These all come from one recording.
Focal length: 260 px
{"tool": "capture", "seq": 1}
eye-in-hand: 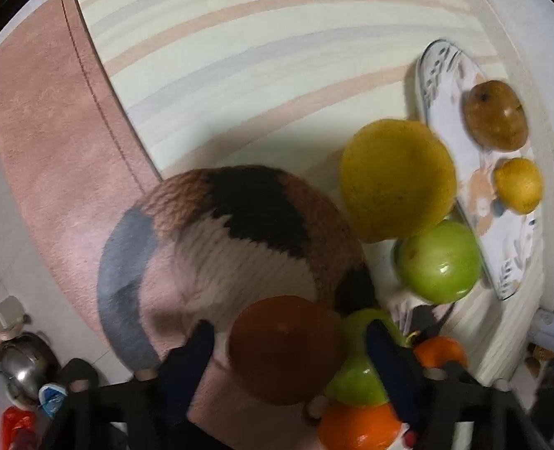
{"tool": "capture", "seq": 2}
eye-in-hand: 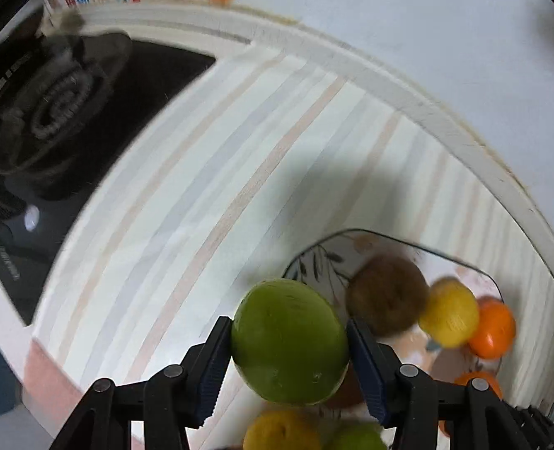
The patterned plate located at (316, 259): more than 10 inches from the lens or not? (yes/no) no
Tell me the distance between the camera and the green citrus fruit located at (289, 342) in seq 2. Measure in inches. around 3.5 inches
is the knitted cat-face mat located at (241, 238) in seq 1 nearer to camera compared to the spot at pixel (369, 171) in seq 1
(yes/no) no
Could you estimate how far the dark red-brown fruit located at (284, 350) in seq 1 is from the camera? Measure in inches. around 3.8 inches
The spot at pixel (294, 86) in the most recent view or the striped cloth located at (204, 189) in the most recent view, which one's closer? the striped cloth located at (204, 189) in the most recent view
